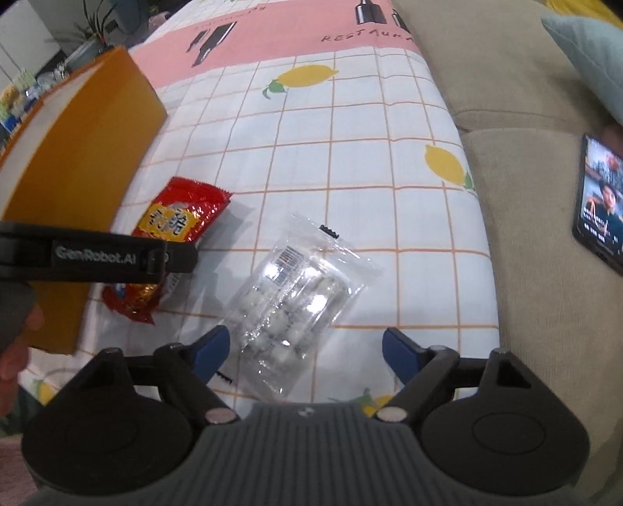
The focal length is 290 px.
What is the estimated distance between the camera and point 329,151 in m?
0.20

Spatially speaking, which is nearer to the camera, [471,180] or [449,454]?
[449,454]

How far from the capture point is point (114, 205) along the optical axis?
9.04 inches

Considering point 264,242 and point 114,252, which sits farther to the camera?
point 264,242

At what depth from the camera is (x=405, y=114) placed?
8.01 inches

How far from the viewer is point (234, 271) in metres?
0.18

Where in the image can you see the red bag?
(171, 233)

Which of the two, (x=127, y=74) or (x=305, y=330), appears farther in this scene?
(x=127, y=74)

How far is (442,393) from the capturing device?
2.74 inches

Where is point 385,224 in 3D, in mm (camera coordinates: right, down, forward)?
(48, -24, 172)

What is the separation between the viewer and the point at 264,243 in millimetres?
185

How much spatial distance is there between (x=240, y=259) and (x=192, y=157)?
0.12 meters

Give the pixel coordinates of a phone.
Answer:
[600, 202]

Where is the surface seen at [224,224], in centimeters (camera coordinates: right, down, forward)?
(-5.7, -2.7, 19.7)

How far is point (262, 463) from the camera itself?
4.2cm

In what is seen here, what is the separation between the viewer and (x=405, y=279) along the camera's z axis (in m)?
0.16

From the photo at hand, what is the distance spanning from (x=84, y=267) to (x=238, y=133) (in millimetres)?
181

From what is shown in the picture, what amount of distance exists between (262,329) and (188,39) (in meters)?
0.55

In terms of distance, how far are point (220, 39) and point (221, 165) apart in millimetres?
313
